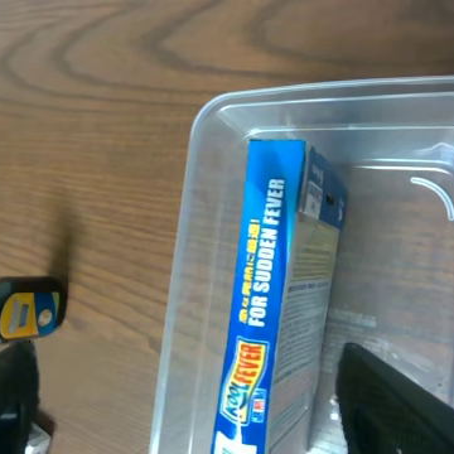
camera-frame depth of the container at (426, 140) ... 19 centimeters.
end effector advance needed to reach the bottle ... 18 centimeters.
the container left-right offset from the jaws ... Right: 11 centimeters.
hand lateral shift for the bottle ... Left: 13 centimeters.
